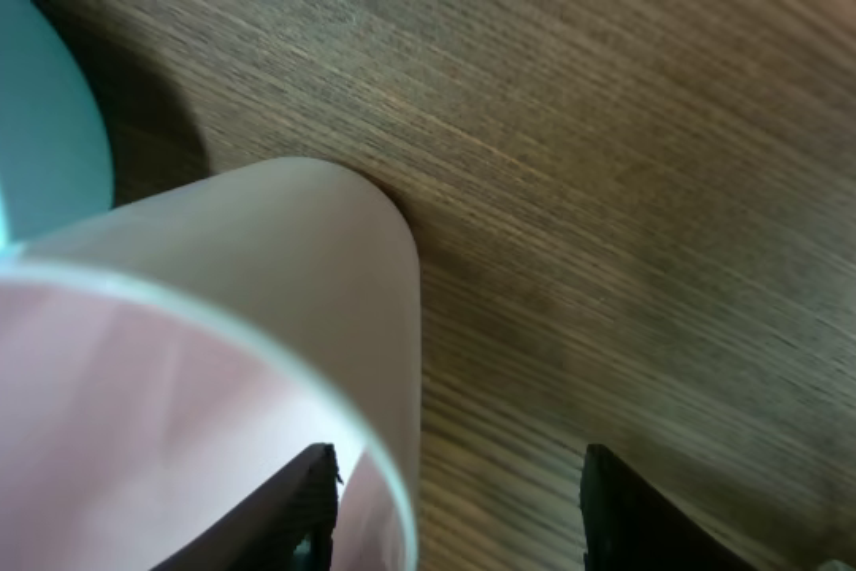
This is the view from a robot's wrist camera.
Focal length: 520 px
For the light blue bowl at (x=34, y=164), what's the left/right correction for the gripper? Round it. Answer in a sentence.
Relative to the jaws, the side-to-side position of the light blue bowl is 4 inches to the left.
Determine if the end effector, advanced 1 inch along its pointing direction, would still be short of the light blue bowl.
Yes
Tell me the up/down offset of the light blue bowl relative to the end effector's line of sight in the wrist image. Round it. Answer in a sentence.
Seen from the wrist camera, the light blue bowl sits off the gripper axis vertically, at 2 inches up.
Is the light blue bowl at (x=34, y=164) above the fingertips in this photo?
Yes.
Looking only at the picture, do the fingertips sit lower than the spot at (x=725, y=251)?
Yes.
